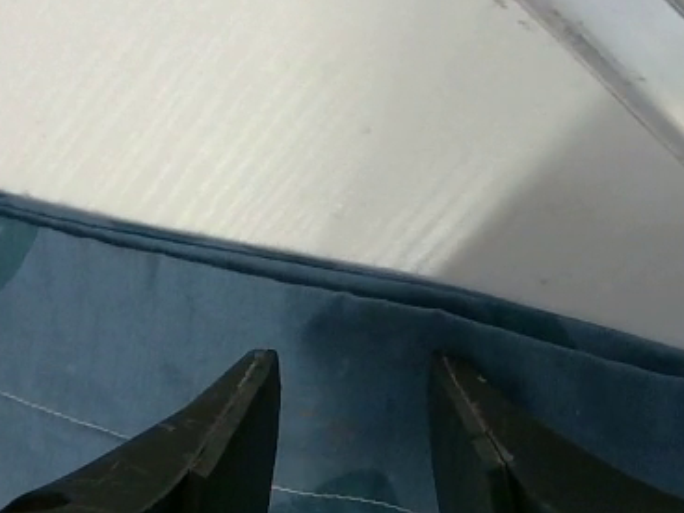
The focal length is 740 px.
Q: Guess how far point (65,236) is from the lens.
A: 185 millimetres
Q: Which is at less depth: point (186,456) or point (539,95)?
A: Point (186,456)
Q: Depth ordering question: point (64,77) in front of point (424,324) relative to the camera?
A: No
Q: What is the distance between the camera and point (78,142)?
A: 183 millimetres
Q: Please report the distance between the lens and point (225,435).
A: 98 millimetres
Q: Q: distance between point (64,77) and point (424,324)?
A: 110 millimetres
